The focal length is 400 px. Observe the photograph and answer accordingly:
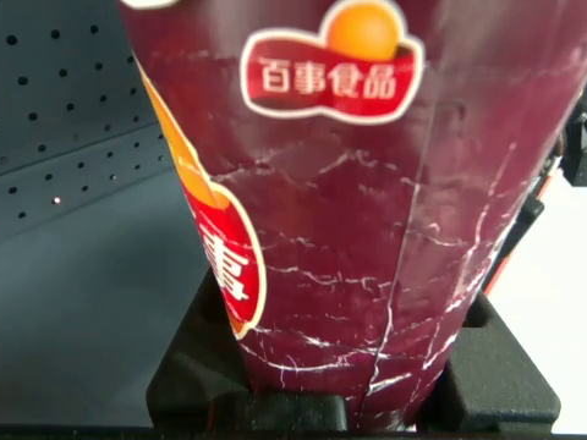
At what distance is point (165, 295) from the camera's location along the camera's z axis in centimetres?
30.4

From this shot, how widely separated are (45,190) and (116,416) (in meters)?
0.18

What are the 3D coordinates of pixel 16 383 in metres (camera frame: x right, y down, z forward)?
(-0.162, 0.096, 0.235)

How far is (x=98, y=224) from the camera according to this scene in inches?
13.28

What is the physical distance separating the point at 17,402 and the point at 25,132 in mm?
169

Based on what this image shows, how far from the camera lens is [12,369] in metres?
0.24

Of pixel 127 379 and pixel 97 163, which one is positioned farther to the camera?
pixel 97 163

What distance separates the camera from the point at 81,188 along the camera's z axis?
0.33 meters

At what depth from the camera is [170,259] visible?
0.33m

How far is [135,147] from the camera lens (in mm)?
348

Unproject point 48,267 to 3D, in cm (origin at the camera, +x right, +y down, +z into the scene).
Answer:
(-18.0, 3.5, 29.7)

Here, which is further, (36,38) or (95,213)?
(95,213)

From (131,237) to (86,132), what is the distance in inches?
3.48

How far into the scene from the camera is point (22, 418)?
0.732 ft

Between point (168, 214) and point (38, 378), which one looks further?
point (168, 214)

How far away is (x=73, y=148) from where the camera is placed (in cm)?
30.5

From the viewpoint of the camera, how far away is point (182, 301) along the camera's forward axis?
303 mm

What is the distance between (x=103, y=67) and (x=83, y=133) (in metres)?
0.05

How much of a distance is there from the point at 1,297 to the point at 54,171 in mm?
95

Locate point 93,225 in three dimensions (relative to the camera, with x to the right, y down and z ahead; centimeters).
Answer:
(-16.5, 0.5, 33.5)

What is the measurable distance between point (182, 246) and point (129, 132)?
104 mm
